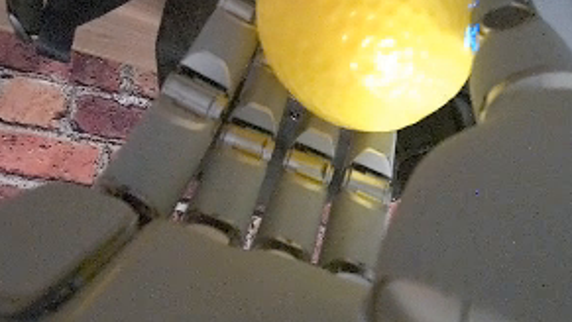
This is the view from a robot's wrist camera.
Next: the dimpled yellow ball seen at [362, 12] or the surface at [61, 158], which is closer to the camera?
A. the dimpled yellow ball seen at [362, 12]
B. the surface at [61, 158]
A

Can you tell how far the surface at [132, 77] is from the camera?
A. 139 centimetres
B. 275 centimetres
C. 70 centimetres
C

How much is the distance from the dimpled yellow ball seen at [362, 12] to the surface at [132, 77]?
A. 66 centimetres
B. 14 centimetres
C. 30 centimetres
A

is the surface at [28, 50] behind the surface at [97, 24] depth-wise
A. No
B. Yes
B

